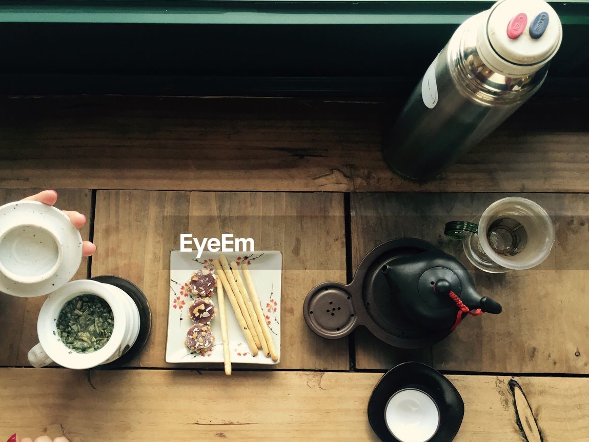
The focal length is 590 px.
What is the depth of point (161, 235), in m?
0.713
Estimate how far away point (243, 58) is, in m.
0.684
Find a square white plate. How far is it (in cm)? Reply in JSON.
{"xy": [237, 340], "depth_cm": 68.9}
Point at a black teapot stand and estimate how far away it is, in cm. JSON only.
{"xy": [369, 301], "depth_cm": 67.9}
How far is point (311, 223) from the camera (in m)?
0.714
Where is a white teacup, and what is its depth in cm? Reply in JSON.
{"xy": [79, 359], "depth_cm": 60.9}
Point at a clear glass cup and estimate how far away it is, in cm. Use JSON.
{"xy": [506, 236], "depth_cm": 69.2}
